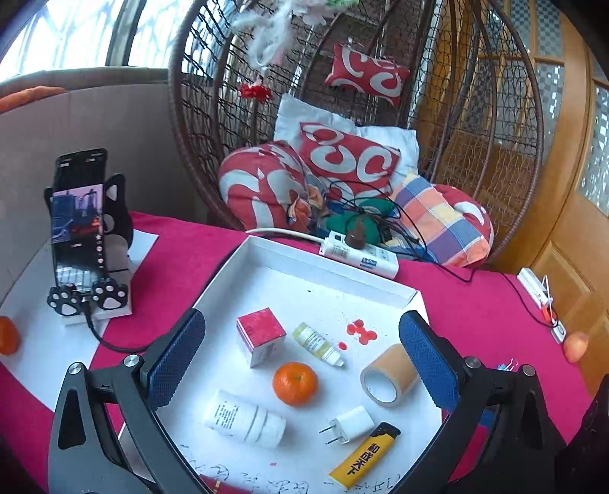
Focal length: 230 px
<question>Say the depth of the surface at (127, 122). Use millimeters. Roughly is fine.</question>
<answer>about 352 mm</answer>
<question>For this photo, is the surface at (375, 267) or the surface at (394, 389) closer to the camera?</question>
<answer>the surface at (394, 389)</answer>
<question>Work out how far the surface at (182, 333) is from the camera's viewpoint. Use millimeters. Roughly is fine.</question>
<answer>about 83 mm</answer>
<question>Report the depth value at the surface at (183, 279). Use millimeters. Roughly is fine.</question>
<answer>about 262 mm</answer>
